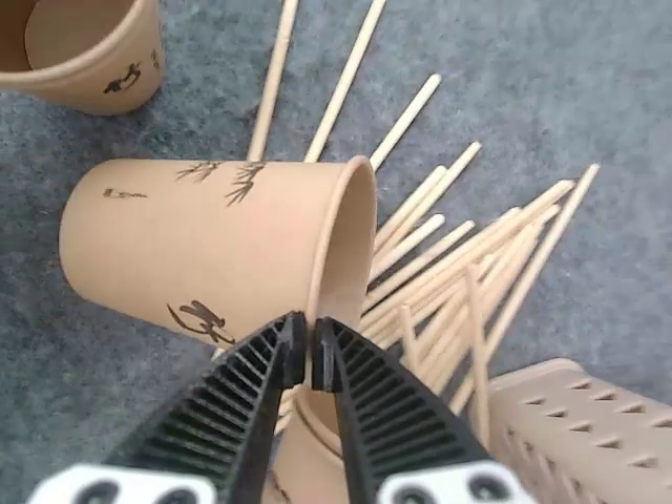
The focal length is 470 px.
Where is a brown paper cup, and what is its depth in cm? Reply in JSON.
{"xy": [204, 249], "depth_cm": 14.9}
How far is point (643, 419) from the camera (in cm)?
19.7
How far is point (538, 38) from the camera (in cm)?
25.0
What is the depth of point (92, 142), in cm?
20.8
